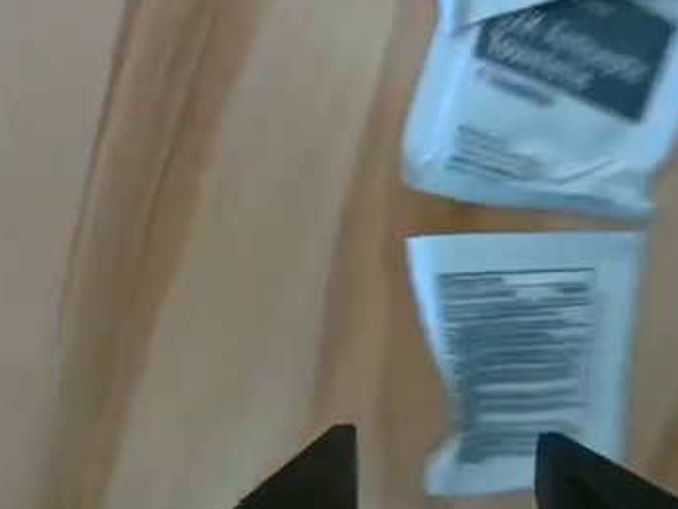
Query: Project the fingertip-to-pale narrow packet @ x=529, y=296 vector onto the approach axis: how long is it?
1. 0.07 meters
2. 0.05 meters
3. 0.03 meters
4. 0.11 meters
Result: 3
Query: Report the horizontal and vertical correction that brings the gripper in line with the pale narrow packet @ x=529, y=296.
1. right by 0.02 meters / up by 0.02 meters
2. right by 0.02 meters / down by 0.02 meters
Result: 1
